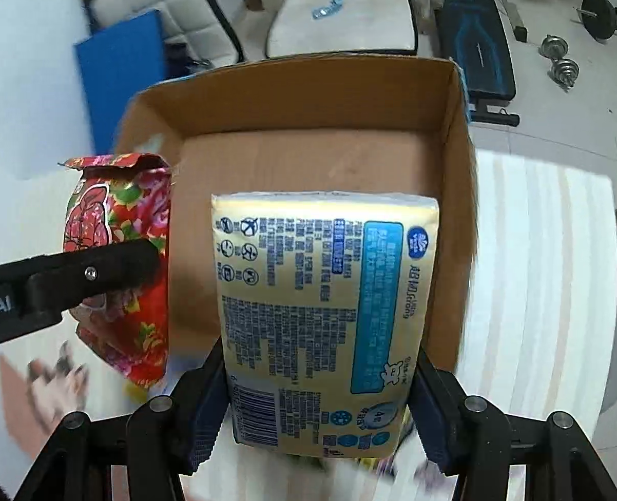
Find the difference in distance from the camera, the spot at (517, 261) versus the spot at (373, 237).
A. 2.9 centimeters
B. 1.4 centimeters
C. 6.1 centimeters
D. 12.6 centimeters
D

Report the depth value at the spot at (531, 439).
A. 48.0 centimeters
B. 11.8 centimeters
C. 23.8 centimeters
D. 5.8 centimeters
D

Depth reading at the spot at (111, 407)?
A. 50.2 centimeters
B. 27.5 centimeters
B

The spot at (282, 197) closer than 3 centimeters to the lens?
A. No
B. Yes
A

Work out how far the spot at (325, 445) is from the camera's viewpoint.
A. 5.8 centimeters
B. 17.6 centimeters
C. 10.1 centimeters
C

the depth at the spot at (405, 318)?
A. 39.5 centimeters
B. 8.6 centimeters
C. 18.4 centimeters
B

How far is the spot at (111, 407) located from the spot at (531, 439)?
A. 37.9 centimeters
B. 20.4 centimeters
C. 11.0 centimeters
A

